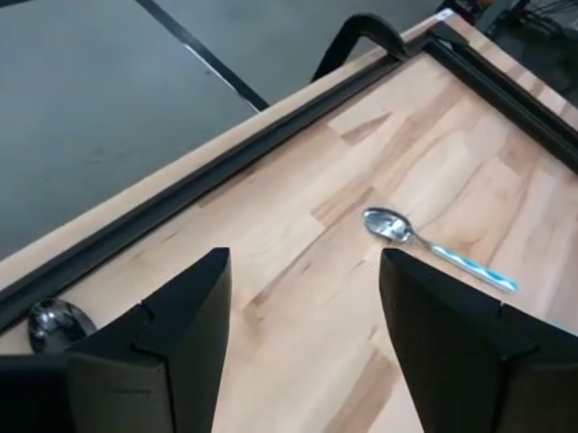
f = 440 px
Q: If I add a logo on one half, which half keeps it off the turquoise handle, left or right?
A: Left.
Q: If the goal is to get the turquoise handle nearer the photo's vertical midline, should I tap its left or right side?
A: Right.
